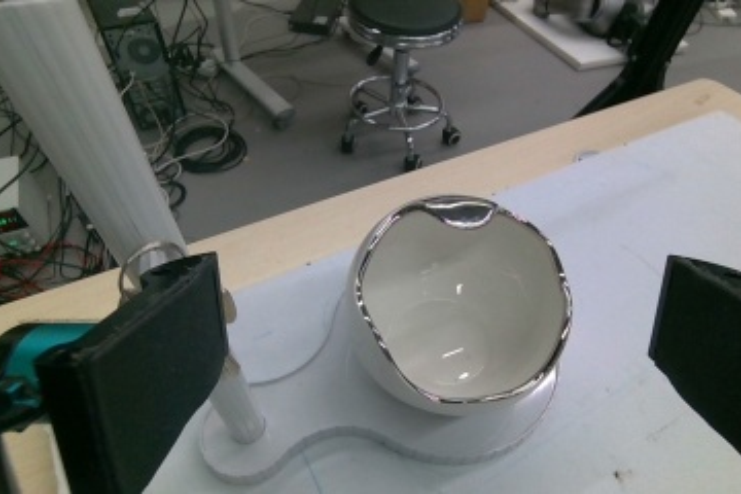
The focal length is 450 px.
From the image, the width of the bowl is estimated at 12.9 cm.
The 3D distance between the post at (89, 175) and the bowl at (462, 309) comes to 25.8 cm.
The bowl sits 32.5 cm from the camera.
